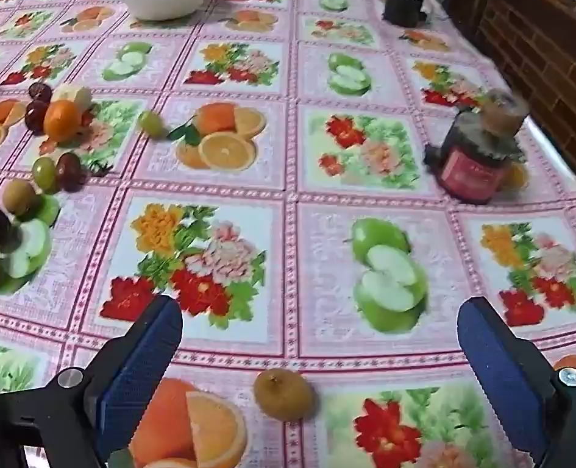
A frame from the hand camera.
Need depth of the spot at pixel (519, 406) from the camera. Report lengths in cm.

6.6 centimeters

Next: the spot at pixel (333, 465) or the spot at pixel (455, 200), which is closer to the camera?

the spot at pixel (333, 465)

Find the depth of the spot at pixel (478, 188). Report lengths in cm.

26.2 centimeters

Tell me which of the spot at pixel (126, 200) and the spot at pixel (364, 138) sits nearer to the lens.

the spot at pixel (126, 200)

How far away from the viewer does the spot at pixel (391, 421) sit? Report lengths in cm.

17.2 centimeters

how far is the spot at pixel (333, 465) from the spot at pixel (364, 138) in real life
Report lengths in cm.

25.6 centimeters

